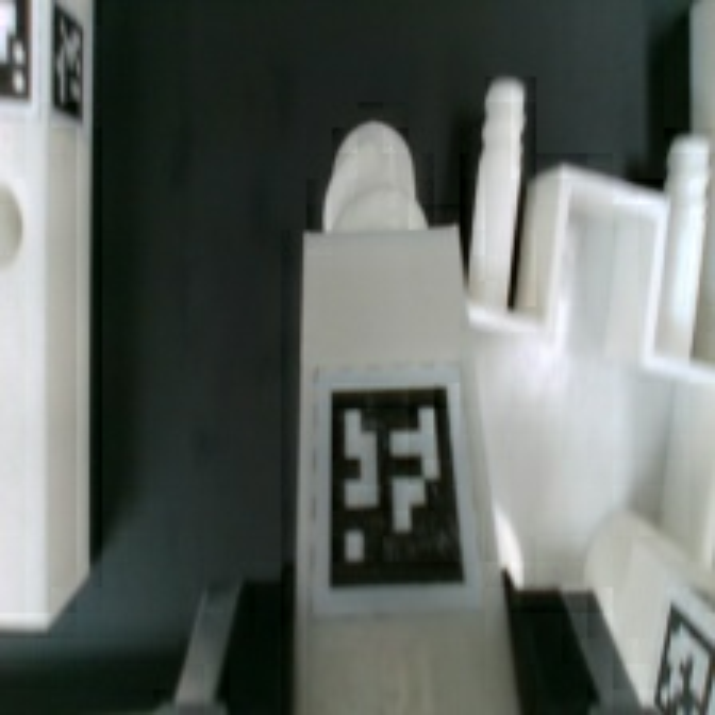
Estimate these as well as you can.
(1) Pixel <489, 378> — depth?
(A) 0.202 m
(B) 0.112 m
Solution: A
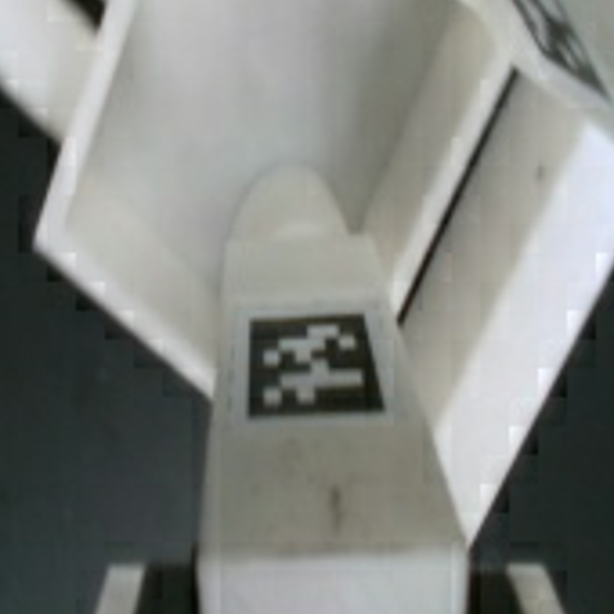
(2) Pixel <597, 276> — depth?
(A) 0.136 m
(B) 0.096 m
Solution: A
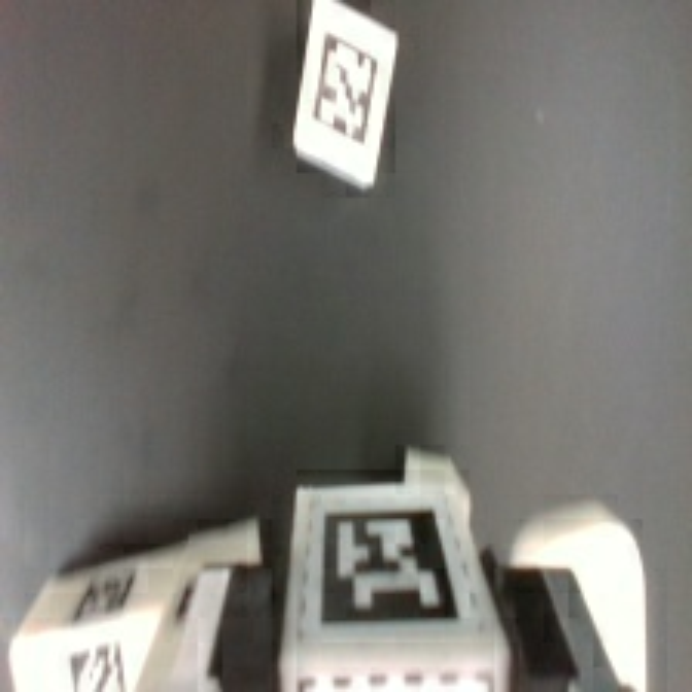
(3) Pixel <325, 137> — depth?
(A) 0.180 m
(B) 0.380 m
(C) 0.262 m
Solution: A
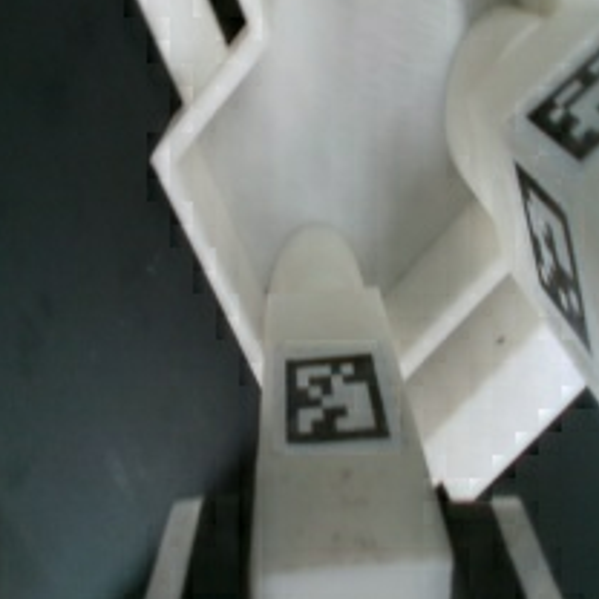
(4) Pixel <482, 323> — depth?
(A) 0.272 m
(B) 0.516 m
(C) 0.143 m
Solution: C
